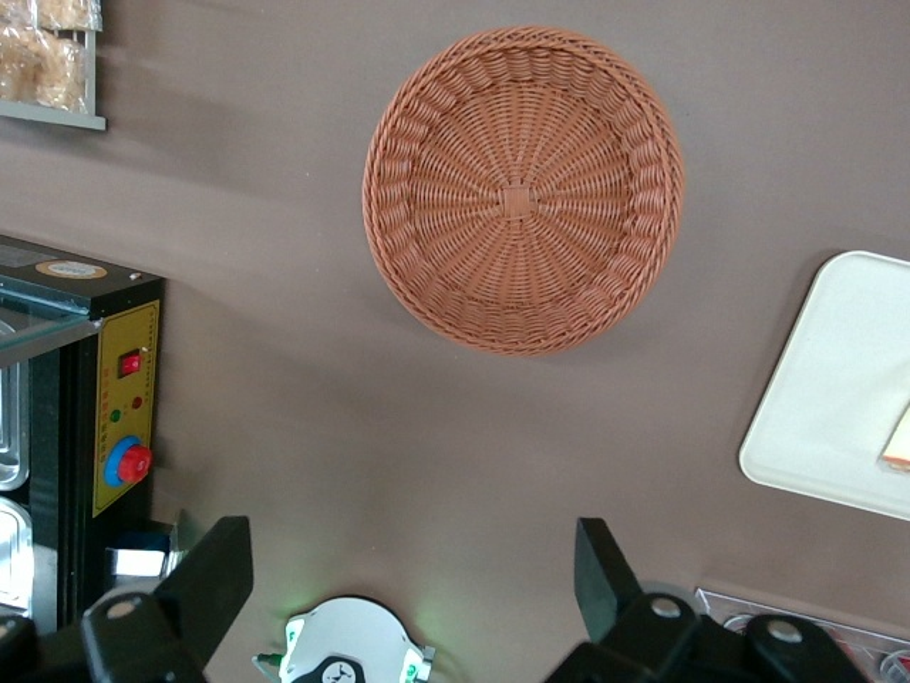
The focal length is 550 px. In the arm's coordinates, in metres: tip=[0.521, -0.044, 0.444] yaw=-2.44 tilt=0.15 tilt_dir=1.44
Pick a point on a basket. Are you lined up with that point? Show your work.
Basket: at (522, 178)
Going straight down, the gripper lands at: (489, 290)
Error right in the image ~ 0.033 m
Error up in the image ~ 0.111 m
Image right, in the arm's axes = (cos(yaw), sin(yaw)) = (cos(-2.44), sin(-2.44)) = (-0.764, -0.645)
Image up, in the arm's axes = (-sin(yaw), cos(yaw)) = (0.645, -0.764)
Move = error right * image right + error up * image up = 0.033 * (-0.764, -0.645) + 0.111 * (0.645, -0.764) = (0.046, -0.106) m
New position = tip + move = (0.521, -0.044) + (0.046, -0.106) = (0.567, -0.150) m
Distance to move = sqrt(0.046**2 + (-0.106)**2) = 0.116 m
Lined up (within 0.02 m)? 0.116 >= 0.02, so no
